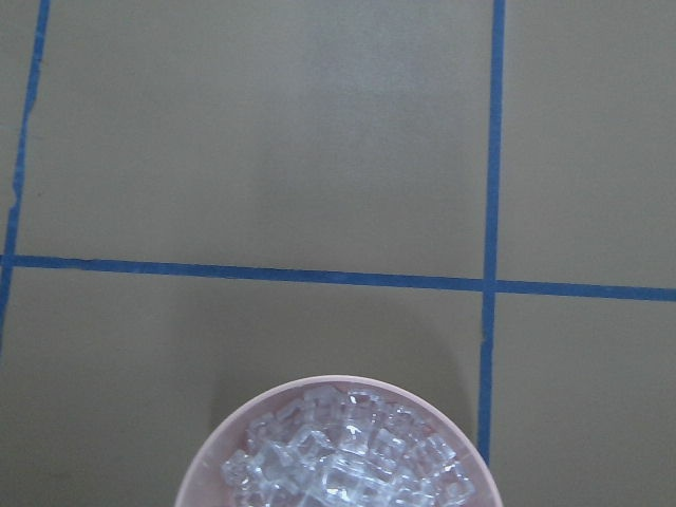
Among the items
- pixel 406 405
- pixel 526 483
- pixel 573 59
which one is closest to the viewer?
pixel 406 405

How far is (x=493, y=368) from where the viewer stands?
0.390 meters

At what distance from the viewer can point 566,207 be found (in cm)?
40.0

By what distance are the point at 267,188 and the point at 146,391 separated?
195 mm

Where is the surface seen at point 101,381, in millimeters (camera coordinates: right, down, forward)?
(-196, 107, 402)

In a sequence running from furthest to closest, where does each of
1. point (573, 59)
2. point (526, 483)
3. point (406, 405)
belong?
point (573, 59) > point (526, 483) > point (406, 405)

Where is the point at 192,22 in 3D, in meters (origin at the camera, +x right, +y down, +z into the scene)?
(-0.129, -0.203, 0.431)

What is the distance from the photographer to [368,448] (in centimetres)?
32.9

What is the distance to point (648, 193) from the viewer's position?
0.398 meters

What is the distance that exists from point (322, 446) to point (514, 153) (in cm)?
27.6

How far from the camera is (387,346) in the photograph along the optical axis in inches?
15.54

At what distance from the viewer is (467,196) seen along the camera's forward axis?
404mm

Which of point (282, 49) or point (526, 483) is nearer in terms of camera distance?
point (526, 483)

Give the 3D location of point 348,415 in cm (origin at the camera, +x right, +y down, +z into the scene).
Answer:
(0.6, 11.4, 34.0)

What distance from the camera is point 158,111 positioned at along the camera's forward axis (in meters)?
0.424

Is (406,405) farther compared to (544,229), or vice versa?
(544,229)

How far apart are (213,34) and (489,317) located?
0.338 meters

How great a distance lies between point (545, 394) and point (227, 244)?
284mm

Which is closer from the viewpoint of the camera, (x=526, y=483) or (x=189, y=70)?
(x=526, y=483)

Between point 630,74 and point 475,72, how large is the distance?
0.421ft

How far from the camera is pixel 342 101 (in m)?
0.418

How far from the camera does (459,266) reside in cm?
39.9

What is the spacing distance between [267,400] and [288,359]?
8.8 centimetres
